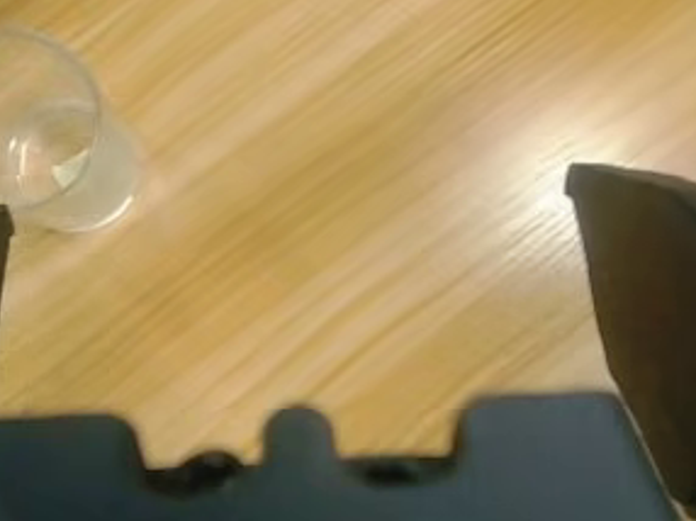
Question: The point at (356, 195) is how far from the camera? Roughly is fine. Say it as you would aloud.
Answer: Three hundred fifty-six millimetres.

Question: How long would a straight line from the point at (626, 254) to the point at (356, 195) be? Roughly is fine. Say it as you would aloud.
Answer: Two hundred fifty-five millimetres.

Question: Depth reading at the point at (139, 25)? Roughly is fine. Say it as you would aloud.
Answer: Three hundred fifty-seven millimetres.

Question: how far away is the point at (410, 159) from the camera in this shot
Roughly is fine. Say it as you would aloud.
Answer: Three hundred fifty-nine millimetres.

